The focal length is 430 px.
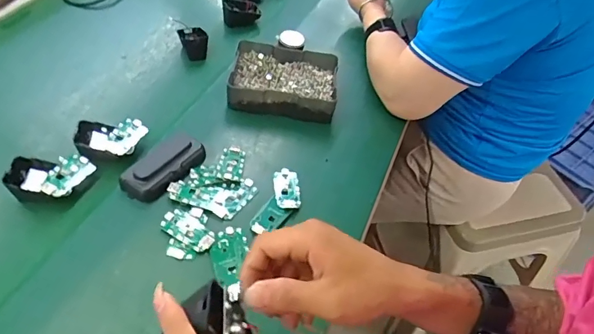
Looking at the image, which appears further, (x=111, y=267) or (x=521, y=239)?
(x=521, y=239)

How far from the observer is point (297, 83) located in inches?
26.06

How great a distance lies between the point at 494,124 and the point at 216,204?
457 mm

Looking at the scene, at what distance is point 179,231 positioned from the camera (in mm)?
502

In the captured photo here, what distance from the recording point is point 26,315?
1.489 ft

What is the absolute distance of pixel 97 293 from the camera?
45.6 centimetres

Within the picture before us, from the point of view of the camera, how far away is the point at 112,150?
1.834 ft

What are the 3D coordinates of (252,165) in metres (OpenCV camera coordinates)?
(-0.060, -0.002, 0.582)

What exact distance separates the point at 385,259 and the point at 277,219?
213mm

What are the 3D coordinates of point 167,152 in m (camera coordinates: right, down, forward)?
(-0.165, -0.019, 0.559)

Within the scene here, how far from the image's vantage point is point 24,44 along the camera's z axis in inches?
31.78

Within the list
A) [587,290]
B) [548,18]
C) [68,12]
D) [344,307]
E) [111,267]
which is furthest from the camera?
[68,12]

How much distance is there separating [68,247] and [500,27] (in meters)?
0.594

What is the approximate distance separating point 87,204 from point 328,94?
36.1 centimetres

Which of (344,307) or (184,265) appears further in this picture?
(184,265)

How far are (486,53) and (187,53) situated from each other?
0.462 metres

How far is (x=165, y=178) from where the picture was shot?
53.4 cm

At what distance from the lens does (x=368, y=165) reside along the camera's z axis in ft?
1.996

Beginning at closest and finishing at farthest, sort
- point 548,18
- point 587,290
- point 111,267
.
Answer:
point 587,290, point 111,267, point 548,18

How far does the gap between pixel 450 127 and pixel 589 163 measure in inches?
28.07

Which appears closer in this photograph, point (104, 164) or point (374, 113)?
point (104, 164)

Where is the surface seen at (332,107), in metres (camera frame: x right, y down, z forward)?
(0.052, -0.087, 0.635)

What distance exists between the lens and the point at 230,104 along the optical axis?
2.100 ft
